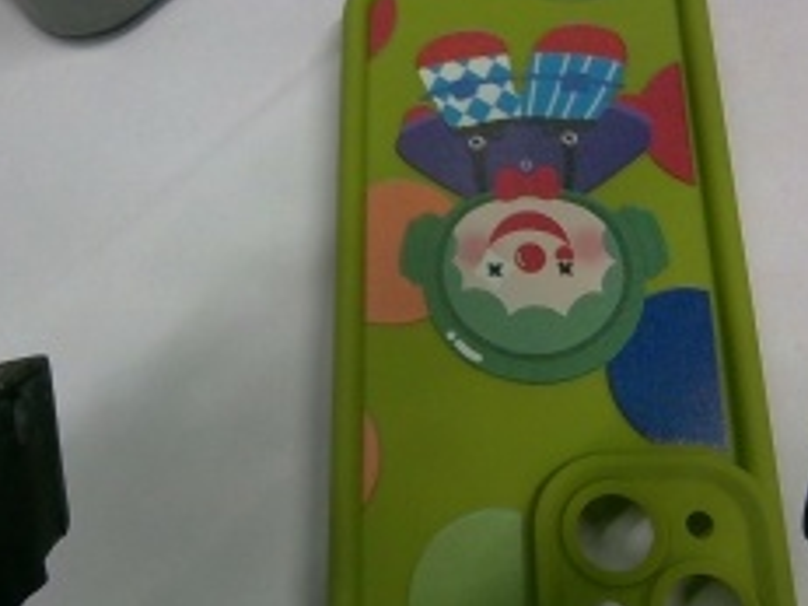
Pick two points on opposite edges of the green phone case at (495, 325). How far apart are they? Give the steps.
Physical span ≈ 7.4 cm
Endpoints: (337, 325), (753, 325)
Span in pixels = 753 - 337 = 416 px
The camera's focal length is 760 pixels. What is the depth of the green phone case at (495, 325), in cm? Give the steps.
Depth = focal length · physical span / span in pixels = 760 · 7.4 / 416 = 13.5 cm
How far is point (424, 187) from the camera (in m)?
0.149
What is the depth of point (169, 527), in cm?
14.7
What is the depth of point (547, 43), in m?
0.156
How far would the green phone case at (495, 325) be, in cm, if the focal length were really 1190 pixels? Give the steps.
Depth = focal length · physical span / span in pixels = 1190 · 7.4 / 416 = 21.2 cm
